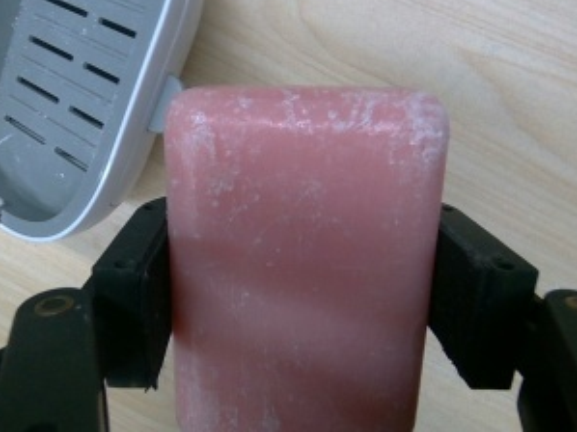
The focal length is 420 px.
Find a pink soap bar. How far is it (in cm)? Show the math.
Position in the image: (305, 166)
Opposite edges: (172, 259), (433, 259)
Size in the image = 433 - 172 = 261 px
Actual size: about 4.8 cm
Depth = focal length * actual size / size in the image = 420 * 4.8 / 261 = 7.7 cm
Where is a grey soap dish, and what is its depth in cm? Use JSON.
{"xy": [54, 66], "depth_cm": 15.8}
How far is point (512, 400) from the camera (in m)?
0.176
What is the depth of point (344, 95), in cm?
7.0
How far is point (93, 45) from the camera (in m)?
0.150
